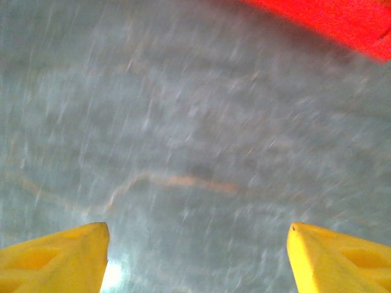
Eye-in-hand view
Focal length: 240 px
Along the gripper's pointing direction, the containers at (332, 17) lie ahead of the fingertips by 116 mm.
The alignment correction needed for the containers at (332, 17) in the end effector's frame is 93 mm to the right and 80 mm up.
